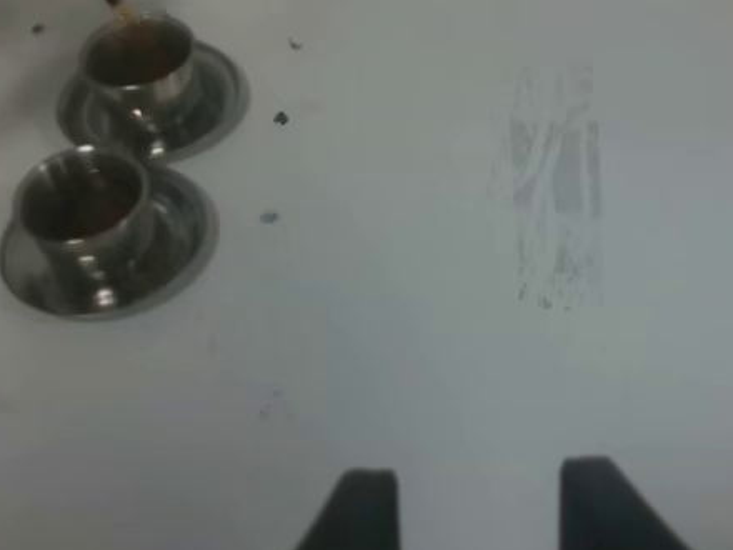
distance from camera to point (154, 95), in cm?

Depth: 50.1 centimeters.

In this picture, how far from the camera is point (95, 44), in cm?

About 52.1 centimeters.

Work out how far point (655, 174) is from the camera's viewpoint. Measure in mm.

Roughly 485 millimeters.

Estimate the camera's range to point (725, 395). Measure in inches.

15.9 inches or so.

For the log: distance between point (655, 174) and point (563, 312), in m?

Close to 0.098 meters.

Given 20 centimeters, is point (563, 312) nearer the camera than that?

no

